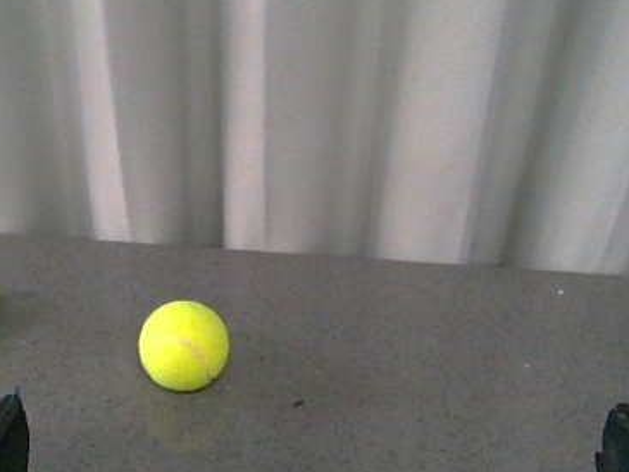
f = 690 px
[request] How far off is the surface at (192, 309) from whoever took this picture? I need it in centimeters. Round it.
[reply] 50 centimeters
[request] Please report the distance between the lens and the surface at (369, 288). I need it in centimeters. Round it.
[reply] 66 centimeters
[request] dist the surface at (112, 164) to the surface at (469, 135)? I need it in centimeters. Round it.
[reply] 35 centimeters
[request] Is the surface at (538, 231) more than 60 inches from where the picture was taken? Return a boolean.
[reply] false
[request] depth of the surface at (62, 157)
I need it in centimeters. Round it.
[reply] 70 centimeters
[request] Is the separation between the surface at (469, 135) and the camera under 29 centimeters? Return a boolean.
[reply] false
